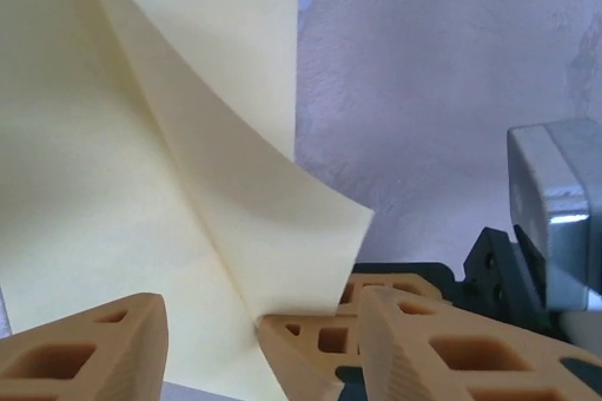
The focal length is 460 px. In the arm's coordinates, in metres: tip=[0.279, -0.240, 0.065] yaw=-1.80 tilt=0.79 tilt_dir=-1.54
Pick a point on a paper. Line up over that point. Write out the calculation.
Paper: pixel (103, 209)
Going straight down, the gripper lands at: (135, 229)
Error right in the picture: about -0.009 m
Error up in the picture: about 0.008 m
Picture right, in the arm's axes = (cos(yaw), sin(yaw)) = (cos(-1.80), sin(-1.80)) = (-0.227, -0.974)
Picture up, in the arm's axes = (-sin(yaw), cos(yaw)) = (0.974, -0.227)
Move = error right * picture right + error up * picture up = -0.009 * (-0.227, -0.974) + 0.008 * (0.974, -0.227) = (0.010, 0.007) m
New position = tip + move = (0.279, -0.240) + (0.010, 0.007) = (0.289, -0.233) m
Length of the move = sqrt(0.010^2 + 0.007^2) = 0.012 m
Lined up before the move (within 0.02 m)? 0.012 < 0.02, so yes
